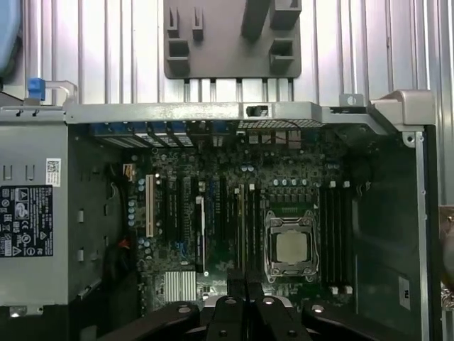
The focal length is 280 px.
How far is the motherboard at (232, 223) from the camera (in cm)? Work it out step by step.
True size ≈ 27.4 cm
Edges: (130, 231), (322, 217)
Size in the image = √((322 − 130)² + (231 − 217)²) = 193 px
Distance = focal length × true size / size in the image = 280 × 27.4 / 193 = 39.8 cm
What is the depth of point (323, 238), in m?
0.404
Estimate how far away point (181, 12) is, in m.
0.422
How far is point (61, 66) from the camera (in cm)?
42.0
